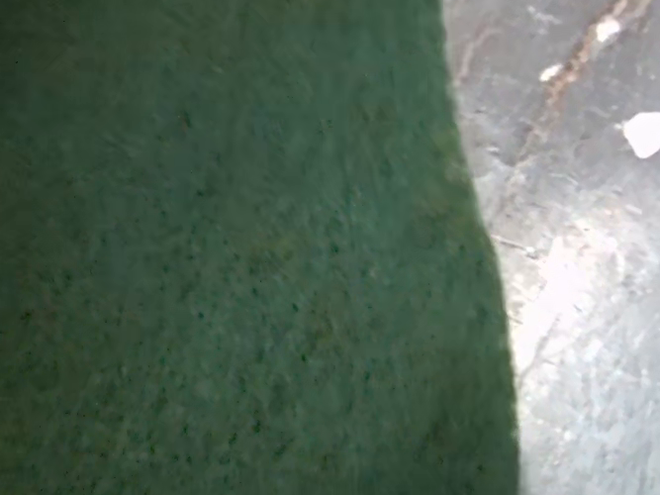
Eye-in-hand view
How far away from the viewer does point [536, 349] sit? 110mm
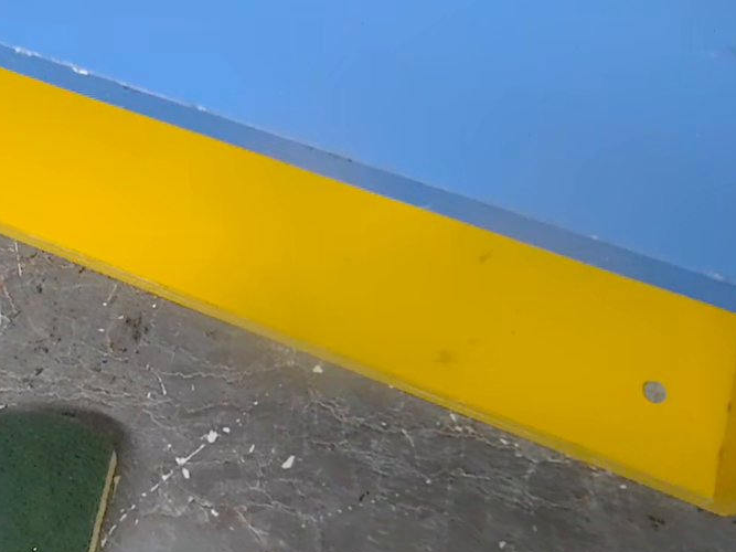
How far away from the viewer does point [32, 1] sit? 242mm
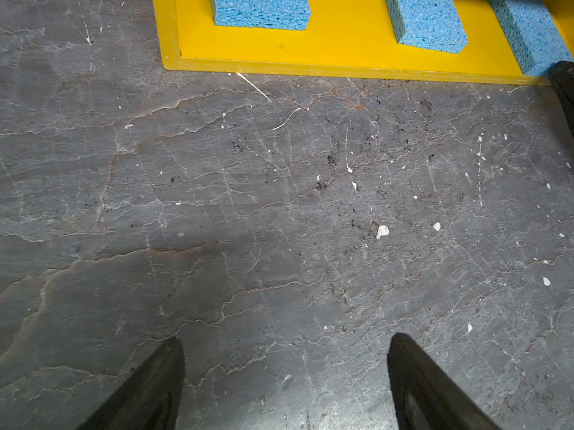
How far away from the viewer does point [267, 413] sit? 161mm
